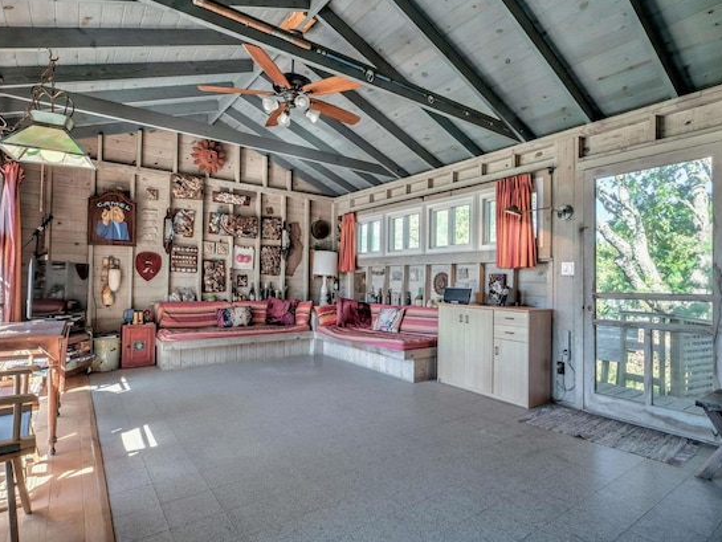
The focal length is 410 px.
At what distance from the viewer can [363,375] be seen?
5321mm

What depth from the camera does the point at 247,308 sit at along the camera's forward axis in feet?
22.1

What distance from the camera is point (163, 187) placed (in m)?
6.56

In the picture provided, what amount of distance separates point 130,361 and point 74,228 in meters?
2.09

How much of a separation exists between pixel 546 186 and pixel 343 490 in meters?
3.81

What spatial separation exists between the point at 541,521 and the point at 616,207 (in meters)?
3.02

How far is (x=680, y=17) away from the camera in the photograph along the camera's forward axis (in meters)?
3.00

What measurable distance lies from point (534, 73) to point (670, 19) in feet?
3.49

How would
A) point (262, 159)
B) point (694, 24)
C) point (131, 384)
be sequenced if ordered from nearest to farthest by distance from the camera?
point (694, 24), point (131, 384), point (262, 159)

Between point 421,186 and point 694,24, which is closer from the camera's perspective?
point 694,24

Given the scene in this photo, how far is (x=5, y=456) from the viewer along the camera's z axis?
5.68ft

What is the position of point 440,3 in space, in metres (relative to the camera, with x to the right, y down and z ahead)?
(0.67, -2.24, 3.41)

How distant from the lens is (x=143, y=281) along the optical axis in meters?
6.35

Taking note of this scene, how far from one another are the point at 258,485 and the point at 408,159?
16.3ft

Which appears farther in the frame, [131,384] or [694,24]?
[131,384]

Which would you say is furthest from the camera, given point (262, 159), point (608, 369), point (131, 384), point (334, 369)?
point (262, 159)

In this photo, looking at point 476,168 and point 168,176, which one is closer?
point 476,168

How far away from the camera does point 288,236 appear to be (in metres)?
7.57

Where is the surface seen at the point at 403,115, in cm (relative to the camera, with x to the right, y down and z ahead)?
(55, -200, 523)

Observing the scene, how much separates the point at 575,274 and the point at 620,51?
2.03 m

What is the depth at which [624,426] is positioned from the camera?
359cm

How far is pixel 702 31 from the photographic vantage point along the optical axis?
119 inches

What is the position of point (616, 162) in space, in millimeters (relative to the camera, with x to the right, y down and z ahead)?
(2450, -1040, 3862)
